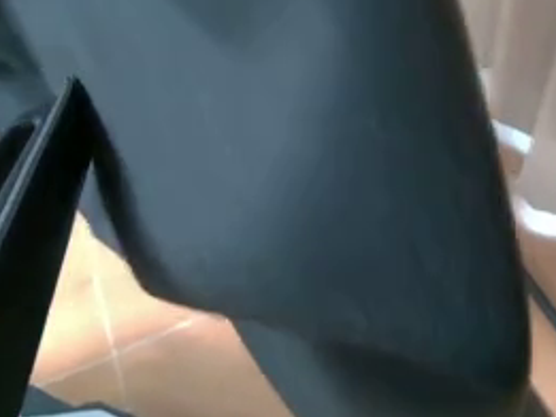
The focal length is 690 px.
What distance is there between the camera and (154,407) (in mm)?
1115

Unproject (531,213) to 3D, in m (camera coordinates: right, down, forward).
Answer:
(0.446, 0.007, 1.201)

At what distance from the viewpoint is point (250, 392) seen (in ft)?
3.618

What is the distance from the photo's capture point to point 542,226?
46.90 inches

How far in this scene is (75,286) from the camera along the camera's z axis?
125.6 centimetres

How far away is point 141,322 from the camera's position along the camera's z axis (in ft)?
3.935

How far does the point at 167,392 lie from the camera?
1.124 m

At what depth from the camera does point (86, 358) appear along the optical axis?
117.7 centimetres

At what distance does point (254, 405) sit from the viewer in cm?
109.2

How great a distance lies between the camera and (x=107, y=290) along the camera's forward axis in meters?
1.244
